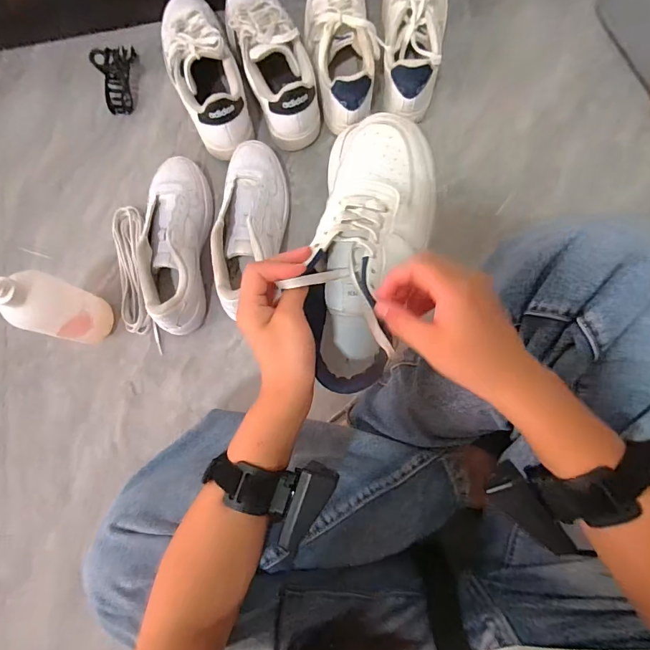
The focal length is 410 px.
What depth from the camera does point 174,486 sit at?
0.368 m

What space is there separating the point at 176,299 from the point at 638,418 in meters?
0.498

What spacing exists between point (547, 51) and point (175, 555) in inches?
31.96

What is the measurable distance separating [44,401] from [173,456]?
1.082 ft

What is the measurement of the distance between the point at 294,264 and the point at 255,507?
0.197m

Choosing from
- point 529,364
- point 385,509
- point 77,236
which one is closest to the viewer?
point 529,364

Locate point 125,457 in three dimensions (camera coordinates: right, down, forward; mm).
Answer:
(-295, 197, 564)

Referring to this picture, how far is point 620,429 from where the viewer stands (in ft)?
1.084

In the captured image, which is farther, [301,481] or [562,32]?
[562,32]

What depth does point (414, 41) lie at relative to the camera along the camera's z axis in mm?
593

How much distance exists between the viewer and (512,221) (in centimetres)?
59.0

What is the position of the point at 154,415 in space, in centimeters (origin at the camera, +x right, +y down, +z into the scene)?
(-25.2, 13.5, 57.1)

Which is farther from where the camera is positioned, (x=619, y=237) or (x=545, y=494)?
(x=619, y=237)

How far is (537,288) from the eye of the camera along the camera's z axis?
35.2 centimetres

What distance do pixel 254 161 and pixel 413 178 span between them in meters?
0.293

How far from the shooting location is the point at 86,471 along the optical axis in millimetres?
563

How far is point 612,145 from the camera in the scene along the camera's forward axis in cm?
62.8

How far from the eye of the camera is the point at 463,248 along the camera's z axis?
1.888ft

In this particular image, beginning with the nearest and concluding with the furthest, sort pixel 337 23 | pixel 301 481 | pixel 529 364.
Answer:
pixel 529 364
pixel 301 481
pixel 337 23

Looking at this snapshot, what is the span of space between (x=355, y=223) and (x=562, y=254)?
0.172m

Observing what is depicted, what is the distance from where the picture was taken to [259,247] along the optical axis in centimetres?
52.9

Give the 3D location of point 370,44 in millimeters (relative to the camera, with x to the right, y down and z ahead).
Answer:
(58, -369, 579)

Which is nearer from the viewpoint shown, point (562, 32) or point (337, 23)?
point (337, 23)
